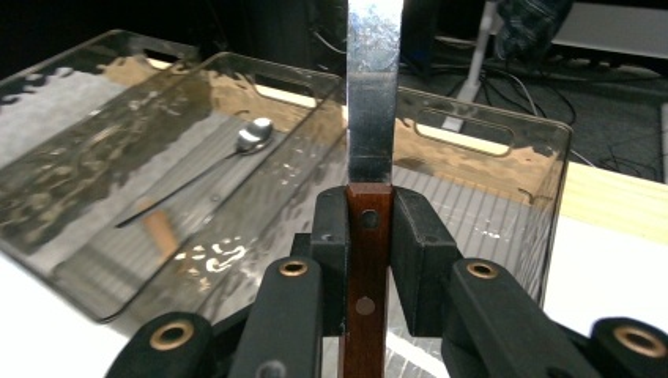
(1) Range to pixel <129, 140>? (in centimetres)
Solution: 34.8 centimetres
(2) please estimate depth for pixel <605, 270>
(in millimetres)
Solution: 248 millimetres
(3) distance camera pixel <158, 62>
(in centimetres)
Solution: 46.5 centimetres
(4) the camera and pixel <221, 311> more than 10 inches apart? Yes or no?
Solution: no
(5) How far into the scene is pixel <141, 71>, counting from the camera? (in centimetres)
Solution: 47.7 centimetres
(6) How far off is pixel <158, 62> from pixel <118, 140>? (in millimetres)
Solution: 182 millimetres
